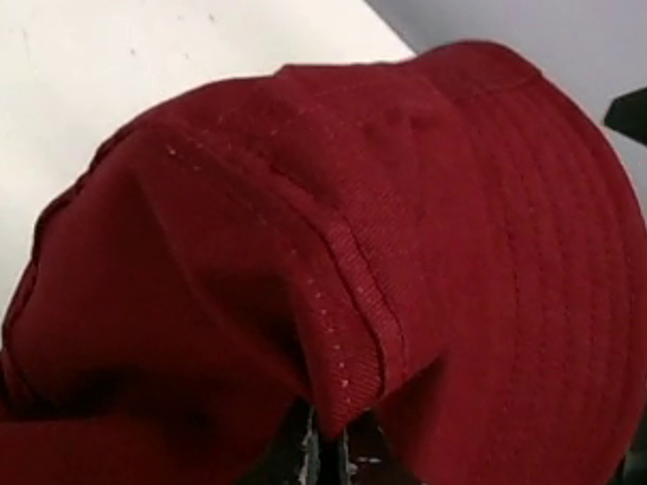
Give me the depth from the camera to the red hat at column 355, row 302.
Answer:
~129 millimeters
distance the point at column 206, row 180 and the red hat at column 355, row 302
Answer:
~33 millimeters
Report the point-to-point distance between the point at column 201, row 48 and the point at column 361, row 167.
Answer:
~591 millimeters
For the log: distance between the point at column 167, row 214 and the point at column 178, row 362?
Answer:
~28 millimeters
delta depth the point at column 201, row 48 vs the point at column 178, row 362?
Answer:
~554 millimeters
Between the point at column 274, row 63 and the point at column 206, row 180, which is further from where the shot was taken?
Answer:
the point at column 274, row 63
